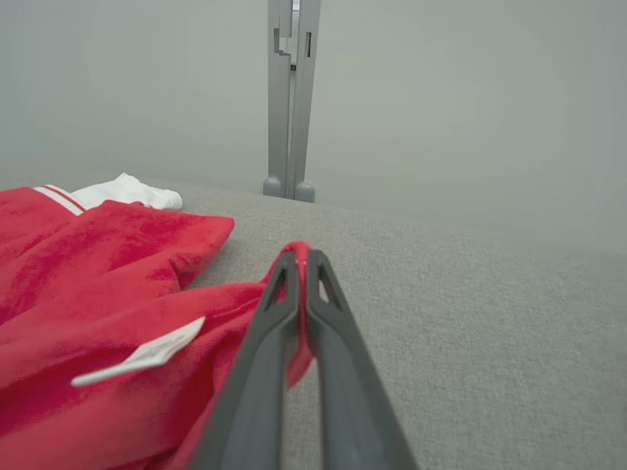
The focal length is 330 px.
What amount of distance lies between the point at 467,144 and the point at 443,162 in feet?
0.15

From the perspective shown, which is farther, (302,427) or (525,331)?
(525,331)

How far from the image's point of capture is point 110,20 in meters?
0.54

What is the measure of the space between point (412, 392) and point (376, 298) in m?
0.07

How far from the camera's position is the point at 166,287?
185 millimetres

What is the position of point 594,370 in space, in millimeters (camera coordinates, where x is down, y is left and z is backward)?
(91, -190, -229)

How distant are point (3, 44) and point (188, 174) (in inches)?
17.57

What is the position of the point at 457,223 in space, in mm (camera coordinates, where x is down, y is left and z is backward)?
(-22, -281, -667)

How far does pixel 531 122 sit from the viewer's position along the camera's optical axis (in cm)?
54.1

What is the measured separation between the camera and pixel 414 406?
19.1cm

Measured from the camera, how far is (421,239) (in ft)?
1.10

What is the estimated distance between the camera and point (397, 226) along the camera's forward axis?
351 mm

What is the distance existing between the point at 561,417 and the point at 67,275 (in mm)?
314

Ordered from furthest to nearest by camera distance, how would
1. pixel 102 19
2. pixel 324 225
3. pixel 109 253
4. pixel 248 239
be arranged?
pixel 102 19
pixel 324 225
pixel 248 239
pixel 109 253

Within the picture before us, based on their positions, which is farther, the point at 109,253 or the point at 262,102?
the point at 262,102

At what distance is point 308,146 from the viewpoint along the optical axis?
627 mm

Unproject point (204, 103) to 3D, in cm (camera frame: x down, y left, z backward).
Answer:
(-24.8, 20.5, -60.5)

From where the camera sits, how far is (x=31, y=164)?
38.4cm

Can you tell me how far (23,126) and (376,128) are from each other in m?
0.79

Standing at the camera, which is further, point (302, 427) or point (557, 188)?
point (557, 188)

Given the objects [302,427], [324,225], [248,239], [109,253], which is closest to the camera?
[302,427]

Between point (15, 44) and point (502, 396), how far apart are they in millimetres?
931

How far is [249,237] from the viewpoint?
0.982ft
